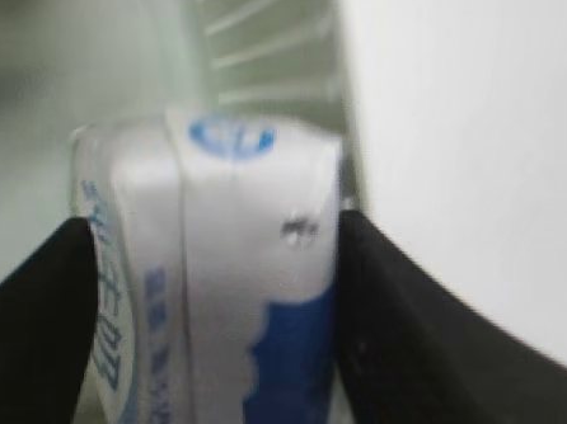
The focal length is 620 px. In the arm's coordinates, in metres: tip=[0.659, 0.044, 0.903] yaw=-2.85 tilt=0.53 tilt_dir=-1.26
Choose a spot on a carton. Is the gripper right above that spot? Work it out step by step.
Carton: at (212, 276)
Spot straight below the gripper: (215, 267)
Gap right in the image ≈ -0.001 m
Gap up in the image ≈ 0.000 m
Image right, in the arm's axes = (cos(yaw), sin(yaw)) = (cos(-2.85), sin(-2.85)) = (-0.958, -0.287)
Image up, in the arm's axes = (-sin(yaw), cos(yaw)) = (0.287, -0.958)
Move = gap right × image right + gap up × image up = -0.001 × (-0.958, -0.287) + 0.000 × (0.287, -0.958) = (0.001, 0.000) m
Target = tip + move = (0.659, 0.044) + (0.001, 0.000) = (0.660, 0.044) m
Length of the move = √(0.001² + 0.000²) = 0.001 m
Lined up (within 0.02 m)? 0.001 < 0.02, so yes
